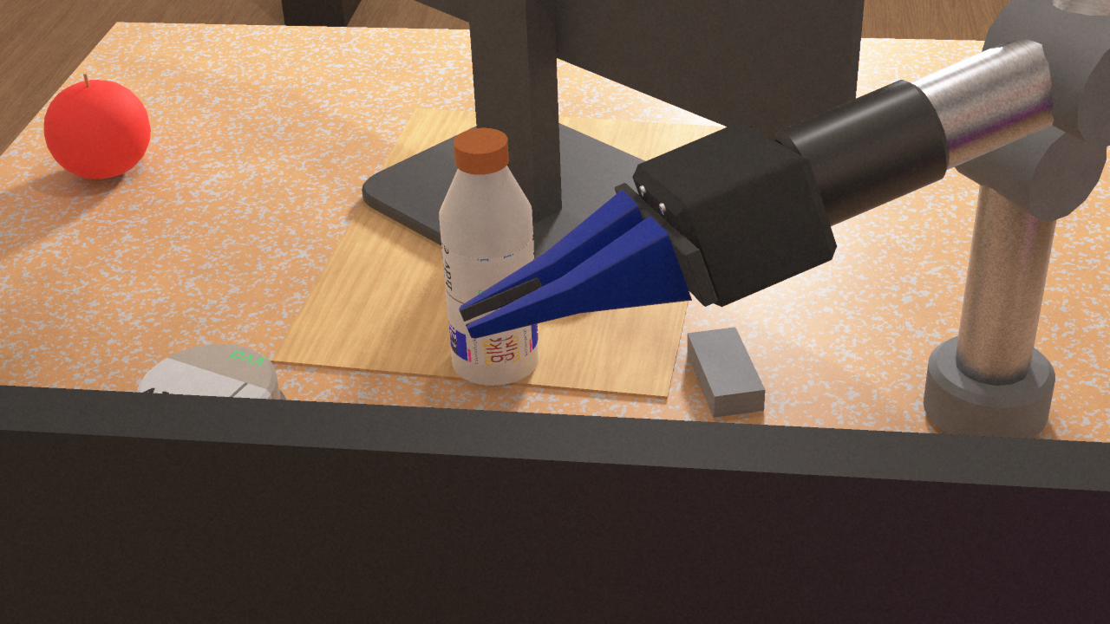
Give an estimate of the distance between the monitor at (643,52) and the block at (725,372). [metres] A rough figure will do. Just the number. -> 0.20
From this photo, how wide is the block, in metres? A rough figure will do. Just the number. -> 0.03
